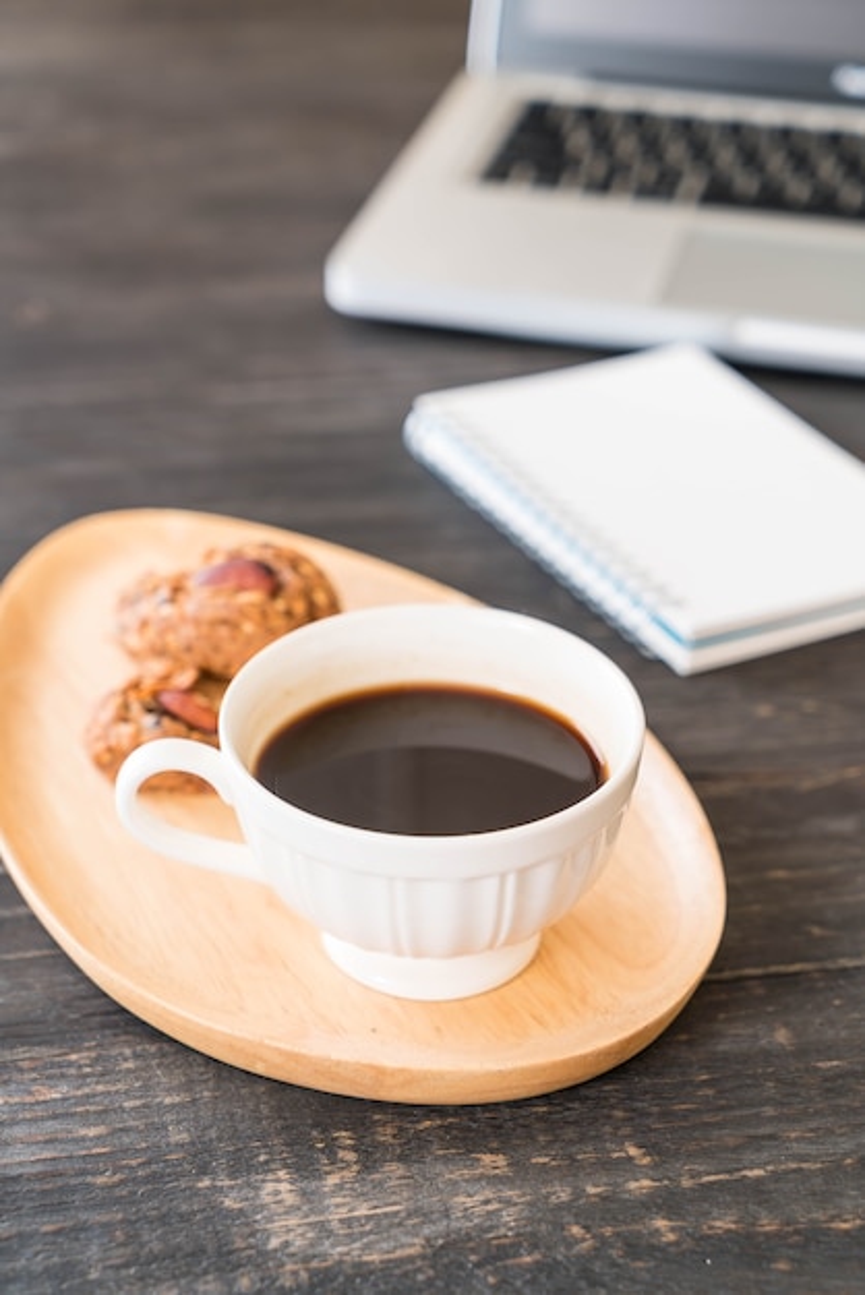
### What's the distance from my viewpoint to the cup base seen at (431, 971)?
57.9 cm

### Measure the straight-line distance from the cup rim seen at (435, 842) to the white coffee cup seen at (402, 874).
1.0 cm

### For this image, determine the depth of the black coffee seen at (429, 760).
59.0 cm

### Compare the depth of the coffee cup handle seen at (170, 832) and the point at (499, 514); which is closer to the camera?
the coffee cup handle seen at (170, 832)

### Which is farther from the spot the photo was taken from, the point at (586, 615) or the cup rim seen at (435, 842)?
the point at (586, 615)

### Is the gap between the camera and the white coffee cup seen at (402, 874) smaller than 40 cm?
no

